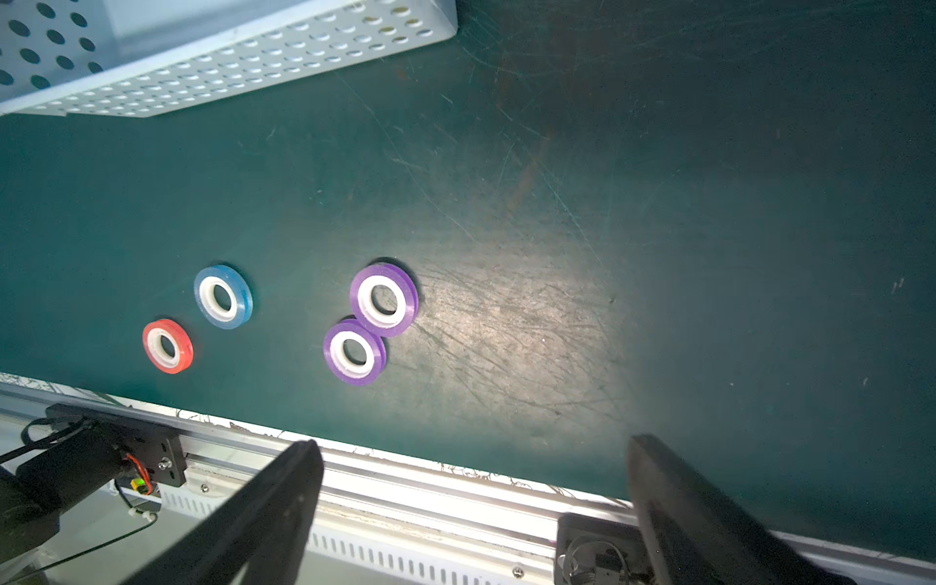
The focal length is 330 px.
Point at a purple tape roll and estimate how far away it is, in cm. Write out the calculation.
Pixel: (388, 275)
Endpoints: (363, 269), (405, 329)
Apparent span = sqrt((405 - 363)^2 + (329 - 269)^2) = 73 px
True span: about 5.2 cm
Distance from the camera = focal length * true span / apparent span = 330 * 5.2 / 73 = 23.5 cm
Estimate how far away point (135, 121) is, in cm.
26.8
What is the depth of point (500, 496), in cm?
27.8
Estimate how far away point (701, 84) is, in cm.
17.6
